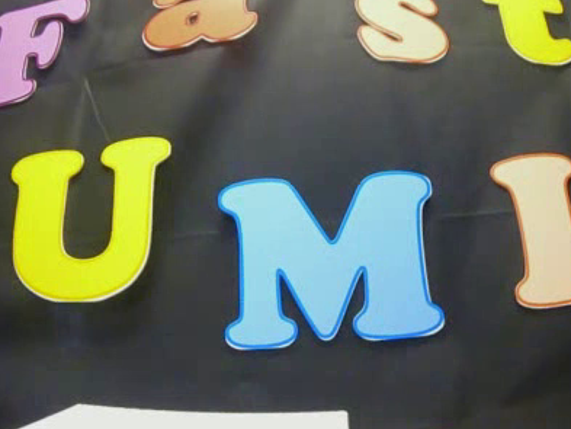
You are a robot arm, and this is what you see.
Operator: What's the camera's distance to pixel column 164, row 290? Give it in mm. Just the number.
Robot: 734
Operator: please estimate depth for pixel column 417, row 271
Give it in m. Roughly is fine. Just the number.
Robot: 0.71
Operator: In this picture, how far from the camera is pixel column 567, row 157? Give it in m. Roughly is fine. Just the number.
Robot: 0.74
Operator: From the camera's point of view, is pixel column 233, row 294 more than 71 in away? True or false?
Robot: False
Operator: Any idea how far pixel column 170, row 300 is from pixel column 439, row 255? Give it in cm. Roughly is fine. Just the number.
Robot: 44
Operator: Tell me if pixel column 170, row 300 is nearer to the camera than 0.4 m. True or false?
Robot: False
